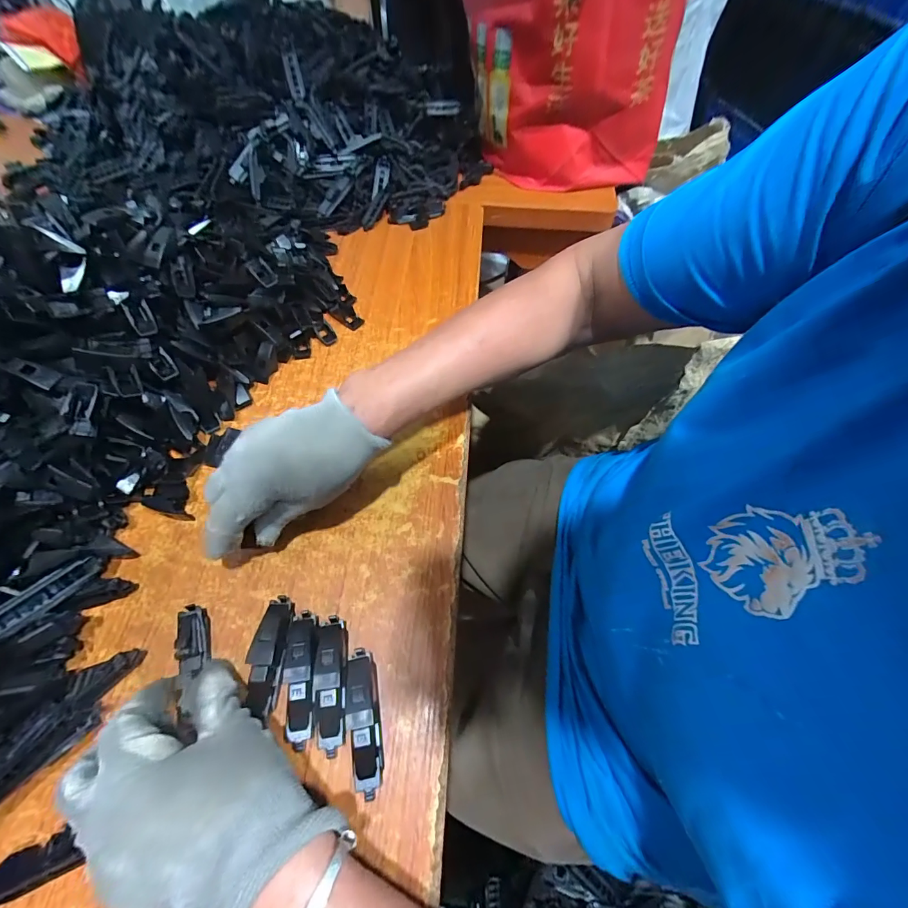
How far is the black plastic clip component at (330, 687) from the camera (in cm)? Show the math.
Edges: (332, 616), (327, 756)
Real size ~ 9.5 cm
Apparent size = sqrt((332 - 327)**2 + (756 - 616)**2) = 140 px
Focal length ~ 410 px
Depth = focal length * real size / apparent size = 410 * 9.5 / 140 = 27.8 cm
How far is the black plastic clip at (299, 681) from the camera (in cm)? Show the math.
Edges: (302, 612), (296, 751)
Real size ~ 9.4 cm
Apparent size = sqrt((302 - 296)**2 + (751 - 612)**2) = 139 px
Depth = focal length * real size / apparent size = 410 * 9.4 / 139 = 27.7 cm
